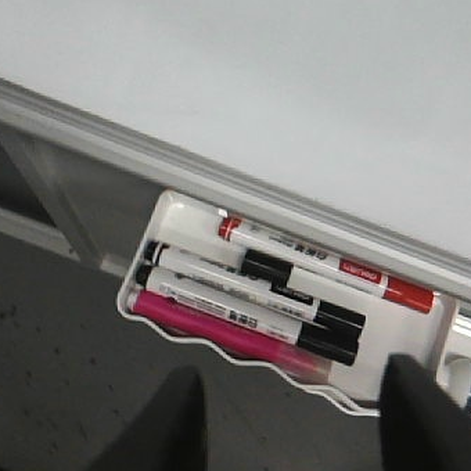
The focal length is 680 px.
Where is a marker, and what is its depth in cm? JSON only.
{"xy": [286, 251], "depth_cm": 43.3}
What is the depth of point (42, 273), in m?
1.104
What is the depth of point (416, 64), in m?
0.237
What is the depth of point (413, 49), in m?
0.234
